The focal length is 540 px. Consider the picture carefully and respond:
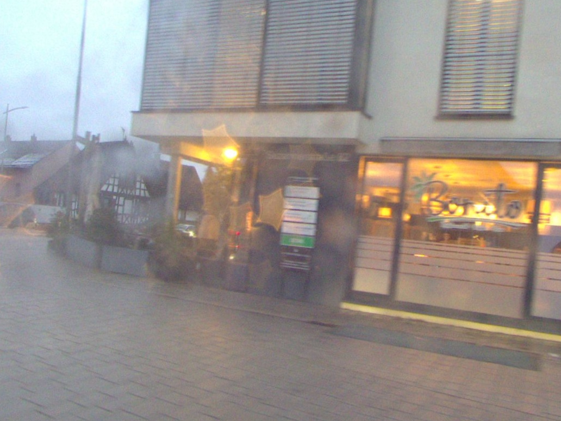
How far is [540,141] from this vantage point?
8343 millimetres

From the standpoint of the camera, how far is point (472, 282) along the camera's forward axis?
29.6 ft

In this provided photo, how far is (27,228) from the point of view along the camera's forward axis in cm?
3127

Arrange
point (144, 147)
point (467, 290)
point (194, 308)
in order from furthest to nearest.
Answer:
point (144, 147)
point (467, 290)
point (194, 308)

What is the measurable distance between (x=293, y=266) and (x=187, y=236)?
2.28 metres

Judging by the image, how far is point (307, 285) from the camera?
33.1ft

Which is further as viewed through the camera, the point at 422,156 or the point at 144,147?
the point at 144,147

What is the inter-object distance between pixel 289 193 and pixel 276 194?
31 centimetres

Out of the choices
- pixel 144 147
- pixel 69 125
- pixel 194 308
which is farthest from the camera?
pixel 69 125

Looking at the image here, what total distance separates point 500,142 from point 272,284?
15.6ft

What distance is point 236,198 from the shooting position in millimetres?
10976

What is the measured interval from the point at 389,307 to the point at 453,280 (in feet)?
3.86

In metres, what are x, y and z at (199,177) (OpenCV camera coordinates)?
(-1.78, -0.69, 11.91)

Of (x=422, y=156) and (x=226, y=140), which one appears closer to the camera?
(x=422, y=156)

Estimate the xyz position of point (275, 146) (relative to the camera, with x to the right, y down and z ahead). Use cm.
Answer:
(-10, -118, 1050)

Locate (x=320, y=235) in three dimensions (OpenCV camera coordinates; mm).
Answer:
(751, 446, 10056)

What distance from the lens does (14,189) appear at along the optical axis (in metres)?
59.6

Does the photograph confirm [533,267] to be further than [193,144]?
No

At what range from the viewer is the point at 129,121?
11.2m

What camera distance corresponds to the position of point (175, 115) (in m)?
10.9

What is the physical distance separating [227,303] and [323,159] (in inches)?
125

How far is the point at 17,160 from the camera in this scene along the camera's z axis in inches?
2393

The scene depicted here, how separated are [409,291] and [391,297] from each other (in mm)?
350
